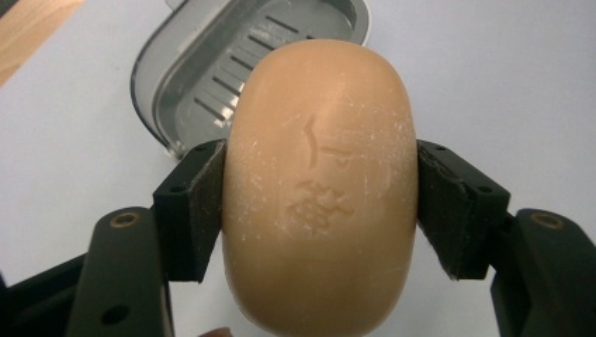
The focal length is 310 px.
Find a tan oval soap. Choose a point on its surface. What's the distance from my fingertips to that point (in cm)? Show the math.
Where the fingertips would meet: pixel (311, 155), depth ≈ 10.8 cm
Tan oval soap: pixel (321, 173), depth ≈ 7.6 cm
Ahead = object depth - fingertip depth = 7.6 - 10.8 = -3.2 cm
Right of the fingertips ≈ 0.1 cm
Down from the fingertips ≈ 0.6 cm
Distance = √(ahead² + right² + down²) = √((-3.2)² + 0.1² + 0.6²) = 3.3 cm
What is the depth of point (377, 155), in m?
0.08
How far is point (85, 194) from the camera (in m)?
0.19
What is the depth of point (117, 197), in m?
0.19
